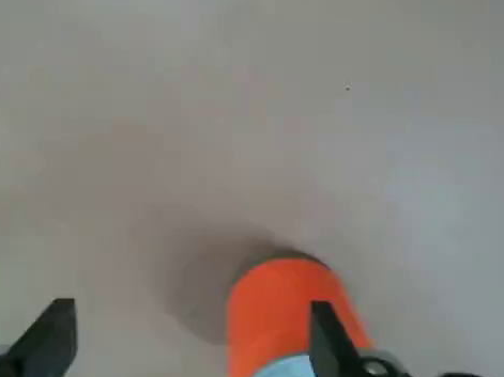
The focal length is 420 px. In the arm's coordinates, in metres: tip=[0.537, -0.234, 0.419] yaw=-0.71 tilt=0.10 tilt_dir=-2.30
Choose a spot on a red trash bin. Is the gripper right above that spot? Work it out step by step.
Red trash bin: pixel (290, 329)
Where the gripper would land: (216, 140)
Offset right in the image ≈ 0.081 m
Offset up in the image ≈ -0.178 m
Image right, in the arm's axes = (cos(yaw), sin(yaw)) = (cos(-0.71), sin(-0.71)) = (0.758, -0.652)
Image up, in the arm's axes = (-sin(yaw), cos(yaw)) = (0.652, 0.758)
Move = offset right · image right + offset up · image up = 0.081 · (0.758, -0.652) + (-0.178) · (0.652, 0.758) = (-0.055, -0.188) m
Target = tip + move = (0.537, -0.234) + (-0.055, -0.188) = (0.482, -0.422) m
Distance to move = √((-0.055)² + (-0.188)²) = 0.196 m
Lined up (within 0.02 m)? 0.196 ≥ 0.02, so no
